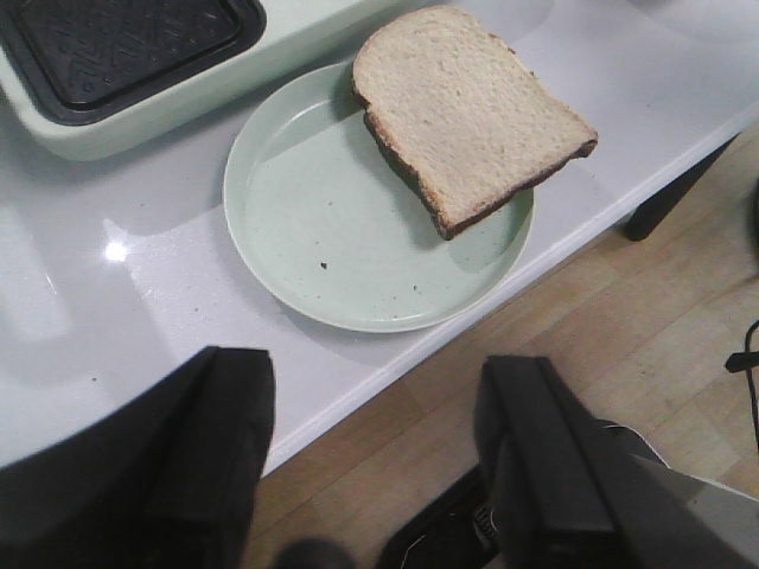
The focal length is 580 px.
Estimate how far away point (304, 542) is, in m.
0.963
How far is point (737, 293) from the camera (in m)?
1.144
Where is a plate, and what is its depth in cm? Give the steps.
Location: (330, 230)
Edges: (242, 131), (480, 298)
Size in pixels = sqrt((480 - 242)^2 + (298 - 131)^2) = 291 px
True size ≈ 17.6 cm
Depth = focal length * true size / size in pixels = 580 * 17.6 / 291 = 35.1 cm
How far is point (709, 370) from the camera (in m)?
1.084
